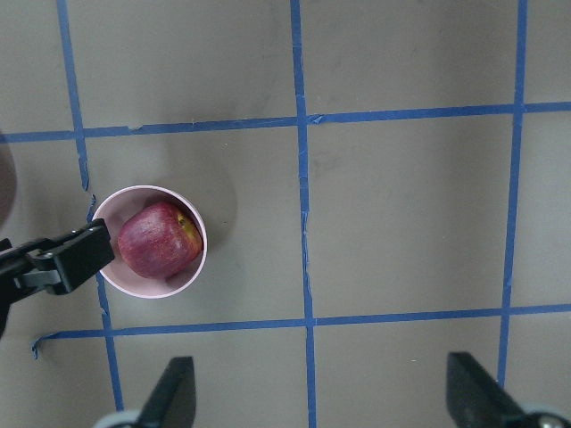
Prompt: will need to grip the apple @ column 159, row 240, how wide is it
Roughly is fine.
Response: I'd say 8cm.

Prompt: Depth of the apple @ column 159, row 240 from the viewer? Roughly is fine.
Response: The apple @ column 159, row 240 sits about 42cm away.

